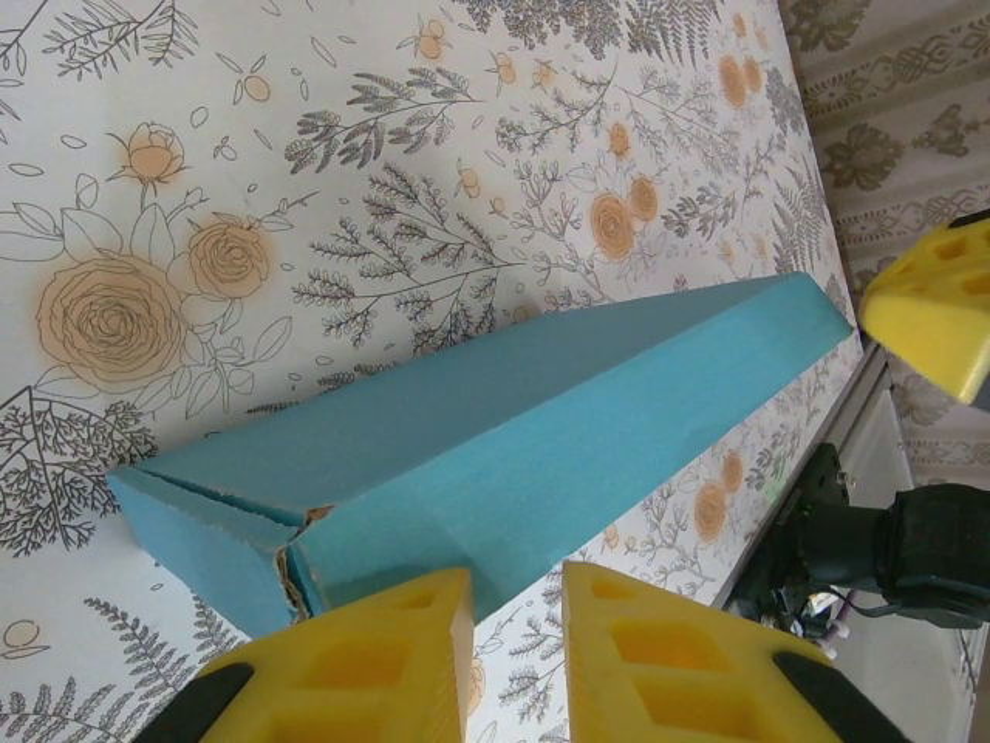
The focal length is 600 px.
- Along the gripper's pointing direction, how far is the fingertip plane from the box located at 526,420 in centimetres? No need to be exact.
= 3
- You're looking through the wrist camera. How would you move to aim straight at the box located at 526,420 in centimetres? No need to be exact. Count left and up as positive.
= [+0, +1]
